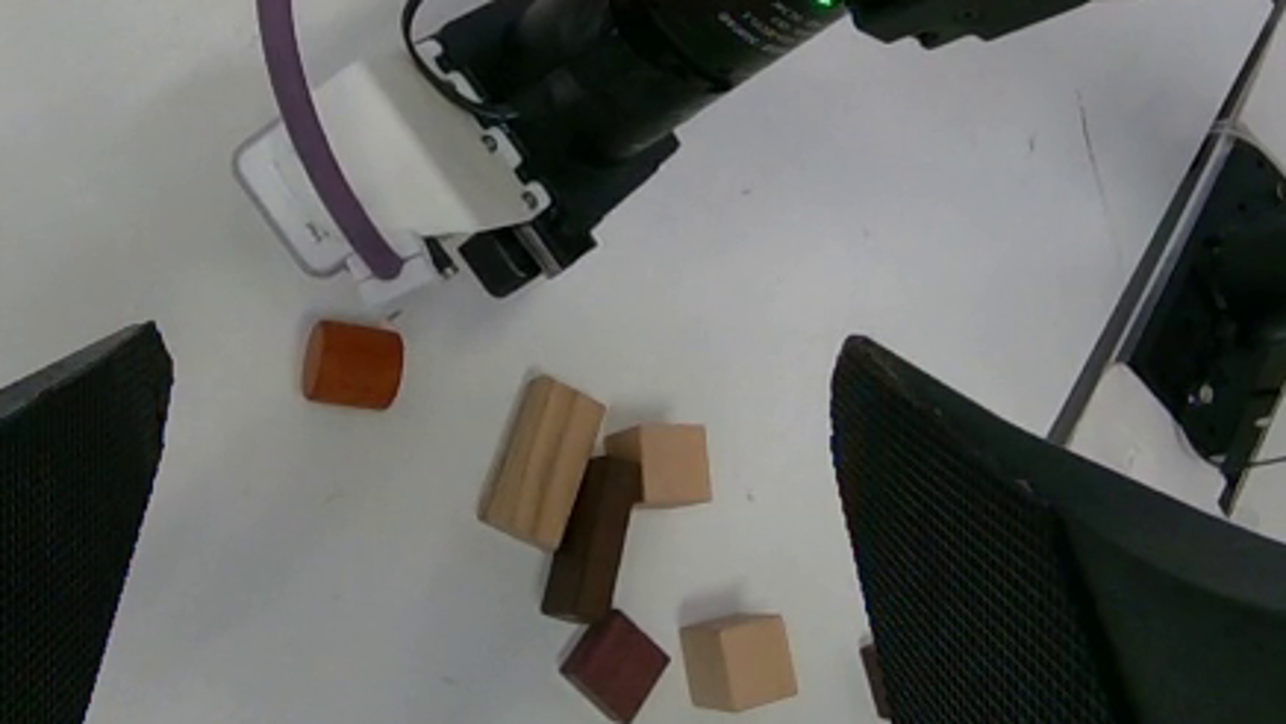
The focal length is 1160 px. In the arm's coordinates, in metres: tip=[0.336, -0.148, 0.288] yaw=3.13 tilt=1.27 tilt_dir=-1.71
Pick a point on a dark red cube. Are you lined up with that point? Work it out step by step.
Dark red cube: pixel (616, 663)
Where the gripper would land if it went straight down: (201, 531)
Error right in the picture ≈ 0.153 m
Error up in the picture ≈ -0.040 m
Picture right, in the arm's axes = (cos(yaw), sin(yaw)) = (cos(3.13), sin(3.13)) = (-1.000, 0.012)
Picture up, in the arm's axes = (-sin(yaw), cos(yaw)) = (-0.012, -1.000)
Move = error right × picture right + error up × picture up = 0.153 × (-1.000, 0.012) + (-0.040) × (-0.012, -1.000) = (-0.153, 0.042) m
Target = tip + move = (0.336, -0.148) + (-0.153, 0.042) = (0.183, -0.106) m
Distance to move = √((-0.153)² + 0.042²) = 0.159 m
Lined up (within 0.02 m)? 0.159 ≥ 0.02, so no
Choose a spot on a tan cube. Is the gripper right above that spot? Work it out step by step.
Tan cube: pixel (740, 666)
Where the gripper would land if it went straight down: (201, 531)
Error right in the picture ≈ 0.198 m
Error up in the picture ≈ -0.041 m
Picture right, in the arm's axes = (cos(yaw), sin(yaw)) = (cos(3.13), sin(3.13)) = (-1.000, 0.012)
Picture up, in the arm's axes = (-sin(yaw), cos(yaw)) = (-0.012, -1.000)
Move = error right × picture right + error up × picture up = 0.198 × (-1.000, 0.012) + (-0.041) × (-0.012, -1.000) = (-0.198, 0.043) m
Target = tip + move = (0.336, -0.148) + (-0.198, 0.043) = (0.138, -0.105) m
Distance to move = √((-0.198)² + 0.043²) = 0.203 m
Lined up (within 0.02 m)? 0.203 ≥ 0.02, so no
